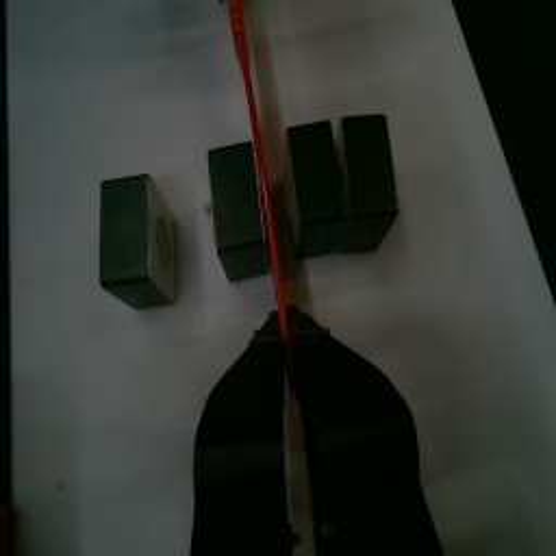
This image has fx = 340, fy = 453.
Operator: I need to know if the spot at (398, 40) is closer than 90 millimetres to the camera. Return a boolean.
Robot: false
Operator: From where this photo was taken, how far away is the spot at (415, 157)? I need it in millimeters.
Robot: 168 millimetres
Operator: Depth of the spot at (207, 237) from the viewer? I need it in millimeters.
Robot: 158 millimetres
